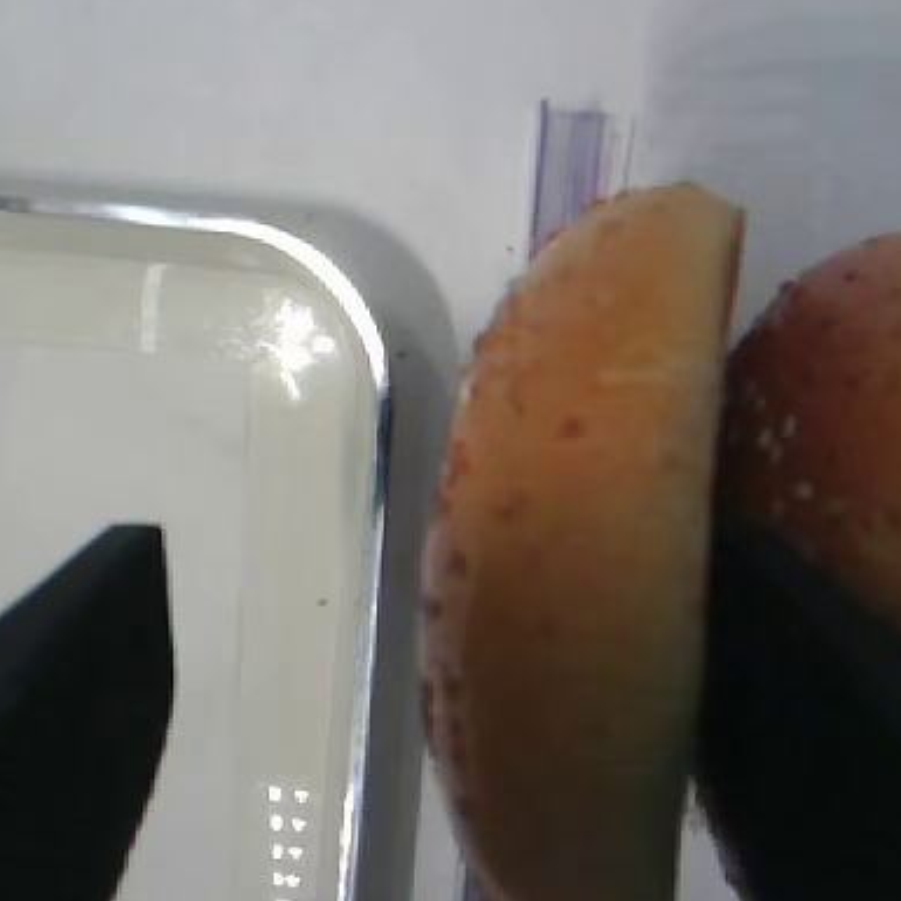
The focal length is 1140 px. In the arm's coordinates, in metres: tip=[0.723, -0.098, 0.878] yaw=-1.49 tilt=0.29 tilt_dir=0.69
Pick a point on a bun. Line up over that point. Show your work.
Bun: at (565, 562)
Going straight down, the gripper lands at: (431, 597)
Gap right in the picture ≈ 0.014 m
Gap up in the picture ≈ 0.011 m
Picture right, in the arm's axes = (cos(yaw), sin(yaw)) = (cos(-1.49), sin(-1.49)) = (0.081, -0.997)
Picture up, in the arm's axes = (-sin(yaw), cos(yaw)) = (0.997, 0.081)
Move = gap right × picture right + gap up × picture up = 0.014 × (0.081, -0.997) + 0.011 × (0.997, 0.081) = (0.012, -0.013) m
Target = tip + move = (0.723, -0.098) + (0.012, -0.013) = (0.735, -0.111) m
Length of the move = √(0.012² + (-0.013)²) = 0.018 m
Lined up already (within 0.02 m)? 0.018 < 0.02, so yes
